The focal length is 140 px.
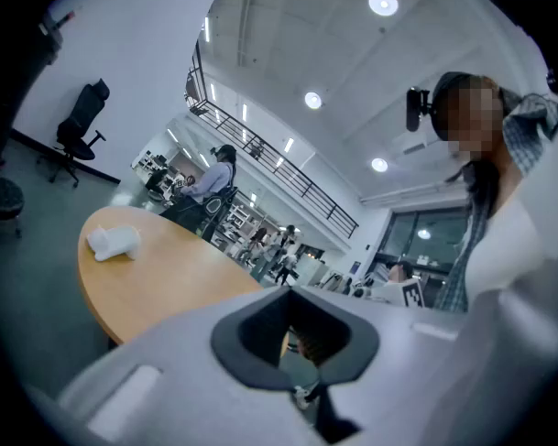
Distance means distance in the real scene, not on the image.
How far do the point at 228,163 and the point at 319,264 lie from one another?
4206mm

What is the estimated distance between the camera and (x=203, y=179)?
110.9cm

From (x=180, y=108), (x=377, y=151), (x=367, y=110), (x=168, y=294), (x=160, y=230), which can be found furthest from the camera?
(x=377, y=151)

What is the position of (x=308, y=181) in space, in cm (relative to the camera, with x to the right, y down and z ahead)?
(93.1, -131.3, 422.4)

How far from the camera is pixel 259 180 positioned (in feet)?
11.992

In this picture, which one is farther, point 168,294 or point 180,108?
point 180,108

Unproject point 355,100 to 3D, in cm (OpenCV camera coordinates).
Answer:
(200.5, -321.0, 258.0)

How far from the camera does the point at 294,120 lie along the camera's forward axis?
12.570ft

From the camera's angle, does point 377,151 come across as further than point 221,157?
Yes

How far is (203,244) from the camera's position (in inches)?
35.09

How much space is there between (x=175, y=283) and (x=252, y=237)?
145.30 inches

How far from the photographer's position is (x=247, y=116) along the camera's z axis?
4917mm

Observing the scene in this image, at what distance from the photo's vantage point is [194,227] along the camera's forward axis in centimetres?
113.5

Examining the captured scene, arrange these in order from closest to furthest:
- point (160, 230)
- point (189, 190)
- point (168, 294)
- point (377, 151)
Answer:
1. point (168, 294)
2. point (160, 230)
3. point (189, 190)
4. point (377, 151)

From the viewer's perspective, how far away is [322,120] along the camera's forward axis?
144.85 inches

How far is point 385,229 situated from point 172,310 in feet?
15.826

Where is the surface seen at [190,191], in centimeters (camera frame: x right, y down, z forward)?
(-77.8, -26.9, 107.5)

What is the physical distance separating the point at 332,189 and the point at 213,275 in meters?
4.572

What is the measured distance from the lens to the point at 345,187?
4564mm

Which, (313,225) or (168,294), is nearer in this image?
(168,294)

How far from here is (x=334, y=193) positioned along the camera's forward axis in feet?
14.517

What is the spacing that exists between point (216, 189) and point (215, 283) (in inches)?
35.43

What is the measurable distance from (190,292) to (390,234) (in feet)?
15.844
